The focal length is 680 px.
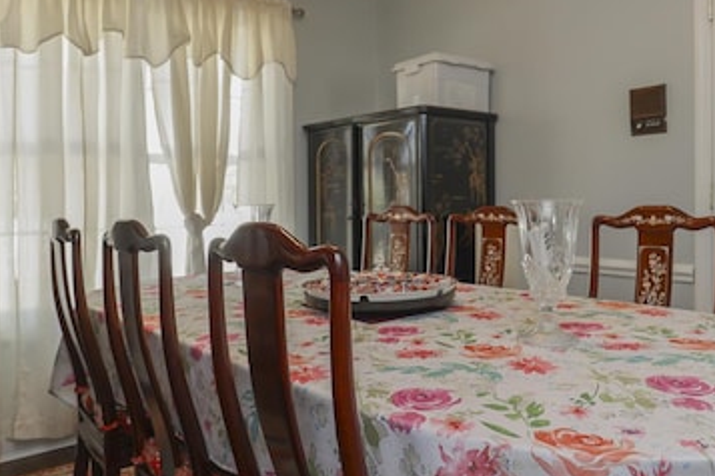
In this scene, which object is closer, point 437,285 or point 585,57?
point 437,285

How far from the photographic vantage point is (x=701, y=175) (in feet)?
8.67

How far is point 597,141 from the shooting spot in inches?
120

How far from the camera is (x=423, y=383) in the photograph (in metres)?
1.07

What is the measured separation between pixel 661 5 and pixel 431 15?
1.44 m

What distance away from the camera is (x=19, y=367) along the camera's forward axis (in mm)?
3035

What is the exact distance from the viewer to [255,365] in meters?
0.96

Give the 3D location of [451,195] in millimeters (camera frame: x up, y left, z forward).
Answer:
(209, -473, 3357)

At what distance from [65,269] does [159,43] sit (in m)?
1.74

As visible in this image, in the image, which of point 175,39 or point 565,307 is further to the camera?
point 175,39

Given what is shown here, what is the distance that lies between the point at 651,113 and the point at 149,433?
230 centimetres

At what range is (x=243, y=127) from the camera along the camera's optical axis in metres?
3.71

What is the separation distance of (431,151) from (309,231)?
105cm

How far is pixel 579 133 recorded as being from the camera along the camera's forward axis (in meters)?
3.14

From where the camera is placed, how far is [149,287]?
7.81ft

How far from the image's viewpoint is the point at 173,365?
52.6 inches

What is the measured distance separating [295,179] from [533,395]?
121 inches

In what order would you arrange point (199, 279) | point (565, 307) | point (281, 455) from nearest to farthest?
point (281, 455) → point (565, 307) → point (199, 279)

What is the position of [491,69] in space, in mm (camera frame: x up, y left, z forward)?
(877, -707, 3556)

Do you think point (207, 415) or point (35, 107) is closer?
point (207, 415)

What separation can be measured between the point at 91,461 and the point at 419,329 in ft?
4.88

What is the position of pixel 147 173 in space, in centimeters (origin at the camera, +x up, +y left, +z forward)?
(30, 100, 336)

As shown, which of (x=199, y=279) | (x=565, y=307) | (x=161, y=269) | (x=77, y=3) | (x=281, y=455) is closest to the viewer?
(x=281, y=455)
